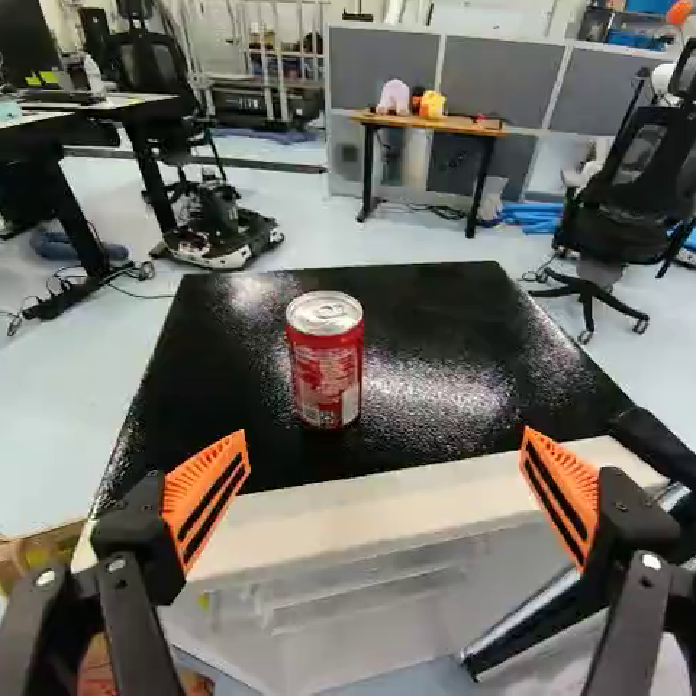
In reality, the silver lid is 5cm wide.
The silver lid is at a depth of 25cm.
